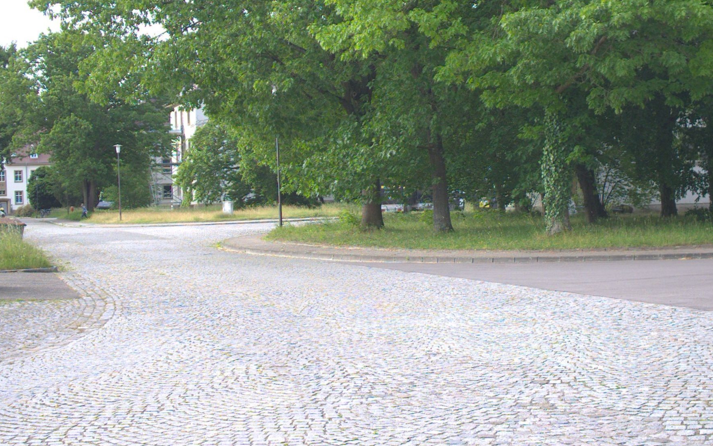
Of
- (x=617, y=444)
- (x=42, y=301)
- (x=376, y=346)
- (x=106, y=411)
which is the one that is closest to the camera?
(x=617, y=444)

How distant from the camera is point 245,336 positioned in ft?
50.4

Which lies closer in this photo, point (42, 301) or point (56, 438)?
point (56, 438)

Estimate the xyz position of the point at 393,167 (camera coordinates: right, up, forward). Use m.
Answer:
(1.08, 1.61, 40.29)

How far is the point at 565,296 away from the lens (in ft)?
61.4

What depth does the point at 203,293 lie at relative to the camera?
22.6 metres

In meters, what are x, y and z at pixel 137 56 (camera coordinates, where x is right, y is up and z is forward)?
(-6.78, 5.13, 43.07)

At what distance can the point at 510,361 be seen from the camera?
11845 mm

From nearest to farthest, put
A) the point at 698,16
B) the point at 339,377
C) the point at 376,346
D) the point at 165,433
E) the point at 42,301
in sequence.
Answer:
1. the point at 165,433
2. the point at 339,377
3. the point at 376,346
4. the point at 42,301
5. the point at 698,16

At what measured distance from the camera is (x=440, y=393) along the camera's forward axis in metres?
10.2

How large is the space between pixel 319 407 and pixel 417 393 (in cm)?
90

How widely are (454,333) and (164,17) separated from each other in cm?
3255

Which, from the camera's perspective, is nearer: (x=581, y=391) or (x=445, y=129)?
(x=581, y=391)

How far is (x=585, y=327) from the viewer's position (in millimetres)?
14846

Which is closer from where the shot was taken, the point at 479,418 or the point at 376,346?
the point at 479,418

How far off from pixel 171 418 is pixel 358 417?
1.27 m

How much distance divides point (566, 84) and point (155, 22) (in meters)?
19.3

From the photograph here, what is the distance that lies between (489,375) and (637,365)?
1.26m

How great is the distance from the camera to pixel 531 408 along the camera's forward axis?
9312 millimetres

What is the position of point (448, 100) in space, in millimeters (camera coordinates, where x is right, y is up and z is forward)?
(2354, 3140, 35704)

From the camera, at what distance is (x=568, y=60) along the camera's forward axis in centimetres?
2785

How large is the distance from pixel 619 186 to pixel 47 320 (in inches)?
1449

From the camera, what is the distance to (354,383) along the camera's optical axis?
35.1 feet
